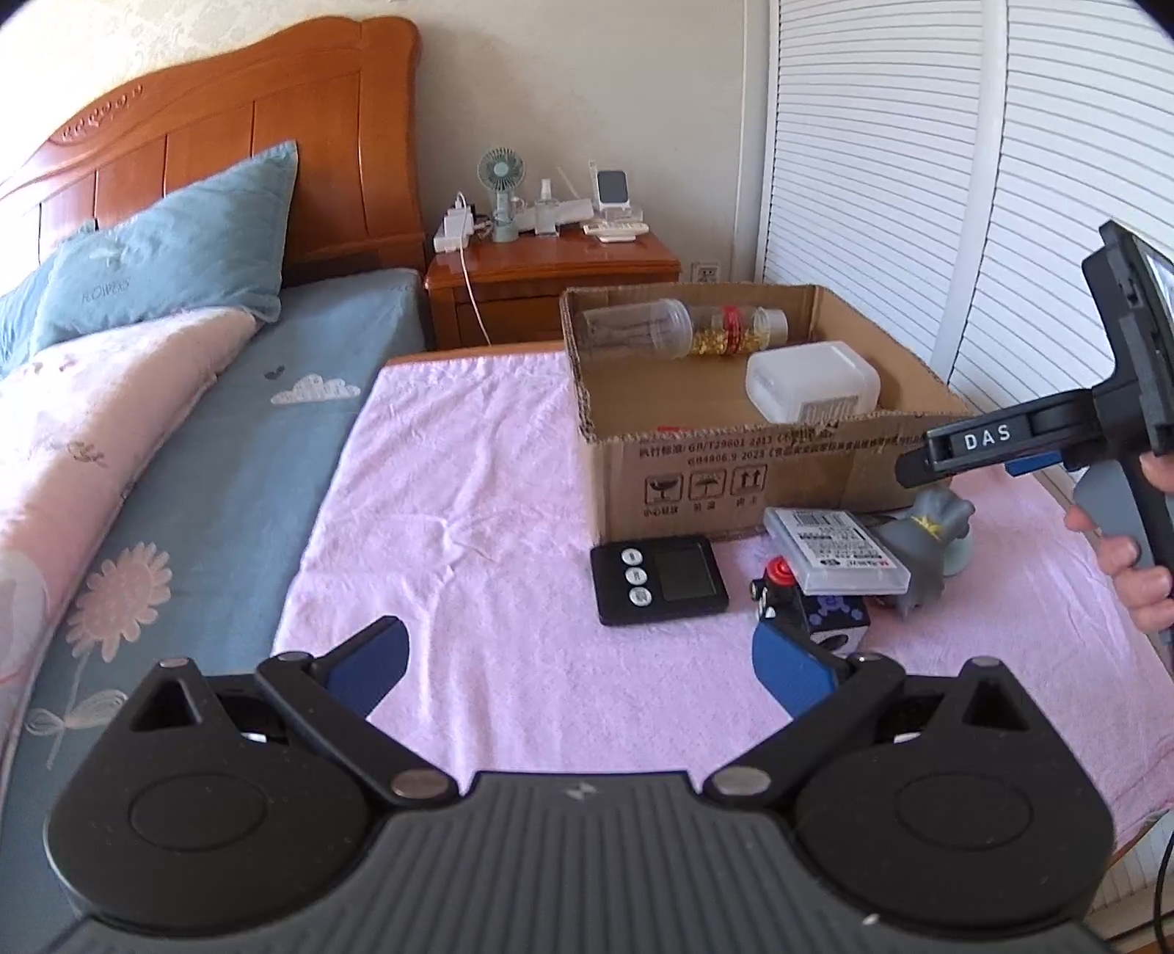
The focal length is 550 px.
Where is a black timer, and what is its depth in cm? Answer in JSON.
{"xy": [666, 577], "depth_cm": 28.7}
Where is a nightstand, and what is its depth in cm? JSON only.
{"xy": [519, 279], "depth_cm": 93.2}
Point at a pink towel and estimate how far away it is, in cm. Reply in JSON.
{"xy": [454, 511], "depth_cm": 34.2}
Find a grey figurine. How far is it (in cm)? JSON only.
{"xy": [919, 538], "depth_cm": 25.3}
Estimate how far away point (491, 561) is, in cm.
31.0
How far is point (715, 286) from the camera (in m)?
0.46
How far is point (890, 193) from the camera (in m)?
0.73
